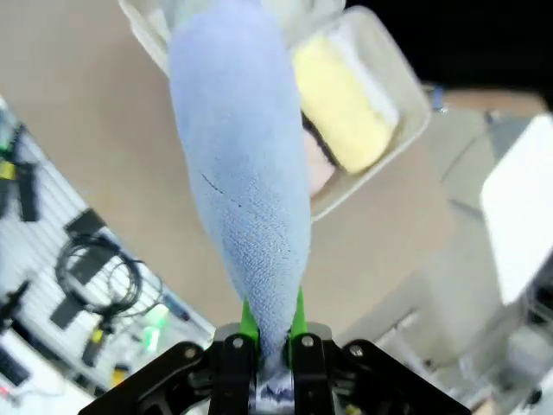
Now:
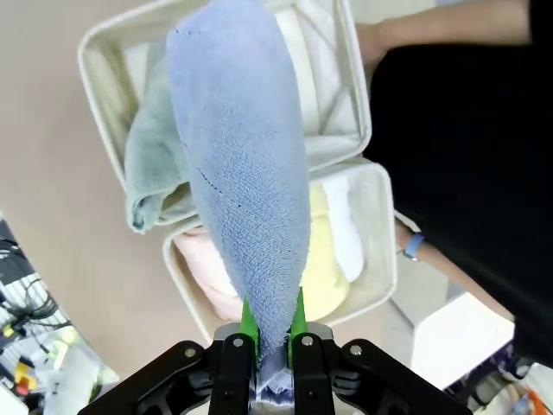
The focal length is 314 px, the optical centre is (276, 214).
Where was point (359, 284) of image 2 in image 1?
[399, 129]
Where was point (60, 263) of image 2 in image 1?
[135, 211]
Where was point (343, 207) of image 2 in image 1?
[355, 67]
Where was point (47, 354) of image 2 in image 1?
[141, 343]
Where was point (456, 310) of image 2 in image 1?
[509, 172]
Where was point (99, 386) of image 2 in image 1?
hidden
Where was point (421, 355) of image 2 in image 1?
[497, 229]
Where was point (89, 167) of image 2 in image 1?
[142, 111]
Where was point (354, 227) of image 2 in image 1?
[373, 85]
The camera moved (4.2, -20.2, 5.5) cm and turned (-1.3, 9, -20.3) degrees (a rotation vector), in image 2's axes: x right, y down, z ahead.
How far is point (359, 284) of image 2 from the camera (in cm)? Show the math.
Same point in image 1: (399, 129)
Lens distortion: too large to triangulate
Depth ~ 48.7 cm
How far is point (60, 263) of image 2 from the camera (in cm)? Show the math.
Same point in image 1: (135, 211)
Lens distortion: too large to triangulate
Depth ~ 43.2 cm
